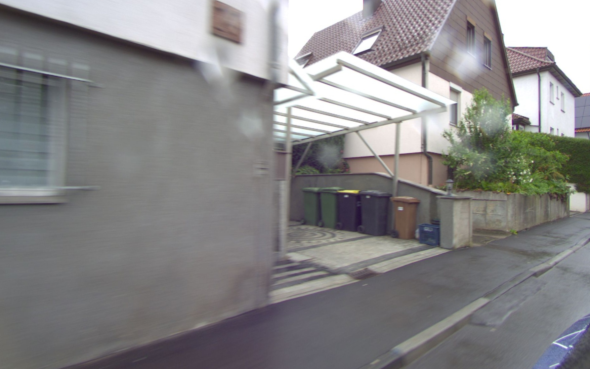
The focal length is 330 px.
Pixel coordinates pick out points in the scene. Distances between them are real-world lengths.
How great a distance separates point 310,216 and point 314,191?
72 cm

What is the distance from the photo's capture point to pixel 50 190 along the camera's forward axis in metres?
2.36

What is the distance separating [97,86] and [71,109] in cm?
25

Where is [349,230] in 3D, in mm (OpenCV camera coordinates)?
(1378, 1119, 8461)

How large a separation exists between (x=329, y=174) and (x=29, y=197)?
8.16 m

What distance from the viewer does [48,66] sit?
2.33 metres

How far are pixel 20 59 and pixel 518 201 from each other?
34.5 feet

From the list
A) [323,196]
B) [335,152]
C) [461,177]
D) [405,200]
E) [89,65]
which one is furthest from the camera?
[335,152]

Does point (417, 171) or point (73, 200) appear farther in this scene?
point (417, 171)

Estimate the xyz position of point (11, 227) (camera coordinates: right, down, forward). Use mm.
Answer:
(-1851, 270, 2196)

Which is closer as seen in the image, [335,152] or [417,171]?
[417,171]

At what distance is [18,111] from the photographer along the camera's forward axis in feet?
8.07

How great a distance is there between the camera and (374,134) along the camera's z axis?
1191 centimetres

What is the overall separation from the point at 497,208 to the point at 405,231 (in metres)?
3.74

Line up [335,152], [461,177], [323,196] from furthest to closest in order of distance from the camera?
1. [335,152]
2. [461,177]
3. [323,196]

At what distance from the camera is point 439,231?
267 inches

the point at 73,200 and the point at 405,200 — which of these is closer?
the point at 73,200

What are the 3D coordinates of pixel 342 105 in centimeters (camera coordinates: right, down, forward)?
(104, -166, 721)

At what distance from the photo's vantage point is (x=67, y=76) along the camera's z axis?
2.41 meters

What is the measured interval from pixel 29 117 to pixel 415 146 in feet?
33.3

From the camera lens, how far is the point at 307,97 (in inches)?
181

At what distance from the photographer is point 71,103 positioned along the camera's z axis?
7.94ft

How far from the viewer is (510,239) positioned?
7.99 metres
